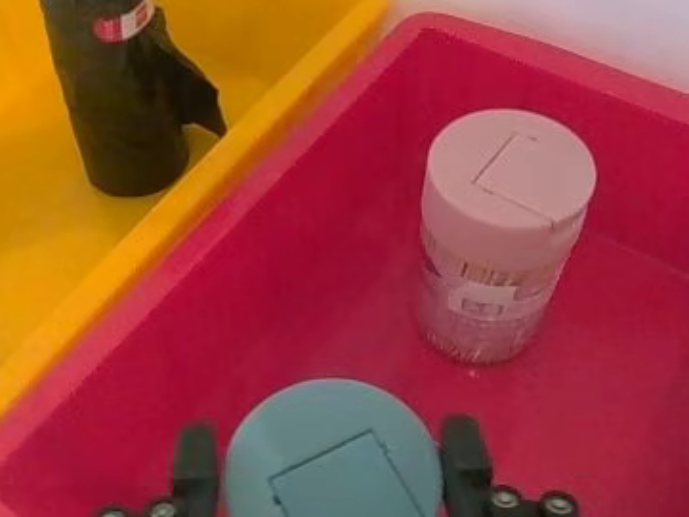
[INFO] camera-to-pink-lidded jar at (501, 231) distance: 21.7 centimeters
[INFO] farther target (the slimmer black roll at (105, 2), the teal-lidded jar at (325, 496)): The slimmer black roll
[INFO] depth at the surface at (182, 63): 29.6 centimeters
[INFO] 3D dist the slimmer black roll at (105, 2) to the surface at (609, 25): 18.8 centimeters
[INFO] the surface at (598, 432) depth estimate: 26.3 centimeters
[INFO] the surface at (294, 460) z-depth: 16.3 centimeters
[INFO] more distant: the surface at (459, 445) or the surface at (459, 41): The surface at (459, 41)
